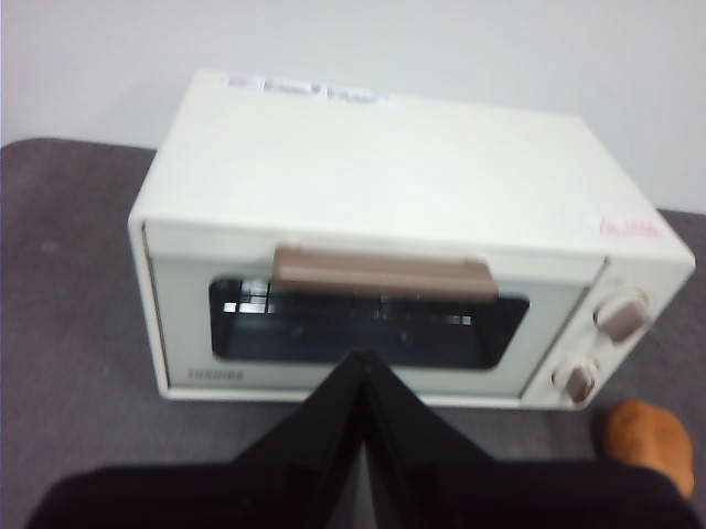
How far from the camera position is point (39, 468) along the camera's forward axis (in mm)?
377

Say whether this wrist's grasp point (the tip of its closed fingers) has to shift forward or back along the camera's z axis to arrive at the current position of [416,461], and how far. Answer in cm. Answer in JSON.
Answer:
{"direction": "back", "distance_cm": 4.6}

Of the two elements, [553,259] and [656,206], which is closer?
[553,259]

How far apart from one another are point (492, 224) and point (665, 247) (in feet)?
0.387

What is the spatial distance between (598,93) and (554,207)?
0.425 meters

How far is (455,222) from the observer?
324 millimetres

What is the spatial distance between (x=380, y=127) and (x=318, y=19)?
287mm

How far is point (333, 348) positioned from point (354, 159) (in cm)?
14.5

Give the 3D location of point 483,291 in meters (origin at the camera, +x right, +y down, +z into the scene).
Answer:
(0.075, 0.016, 0.306)

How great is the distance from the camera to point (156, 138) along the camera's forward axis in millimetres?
709

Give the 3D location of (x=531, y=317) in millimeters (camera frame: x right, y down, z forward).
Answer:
(125, 39, 371)

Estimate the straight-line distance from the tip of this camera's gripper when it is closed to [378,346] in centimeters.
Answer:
27.0

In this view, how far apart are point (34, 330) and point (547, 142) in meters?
0.493

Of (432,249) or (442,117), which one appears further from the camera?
(442,117)

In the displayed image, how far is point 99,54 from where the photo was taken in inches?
24.79

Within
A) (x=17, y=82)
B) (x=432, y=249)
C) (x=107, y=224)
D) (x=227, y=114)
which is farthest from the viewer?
(x=17, y=82)

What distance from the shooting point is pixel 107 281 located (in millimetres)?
530

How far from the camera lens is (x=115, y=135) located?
0.704 m

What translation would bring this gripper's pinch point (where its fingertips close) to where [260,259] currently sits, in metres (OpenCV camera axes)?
(-0.064, -0.033, 0.191)

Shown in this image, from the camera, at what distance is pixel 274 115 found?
1.291 feet

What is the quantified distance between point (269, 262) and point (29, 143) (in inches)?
23.01

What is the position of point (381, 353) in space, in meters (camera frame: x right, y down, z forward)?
(0.016, 0.070, 0.395)

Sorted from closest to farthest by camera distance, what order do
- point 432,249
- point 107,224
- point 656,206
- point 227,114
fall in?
point 432,249 → point 227,114 → point 107,224 → point 656,206

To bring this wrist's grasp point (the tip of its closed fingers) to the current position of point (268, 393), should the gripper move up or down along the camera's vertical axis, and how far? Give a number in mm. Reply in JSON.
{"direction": "down", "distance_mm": 77}

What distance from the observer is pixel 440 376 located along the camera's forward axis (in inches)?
16.49

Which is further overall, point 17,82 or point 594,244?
point 17,82

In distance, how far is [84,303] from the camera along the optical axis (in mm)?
503
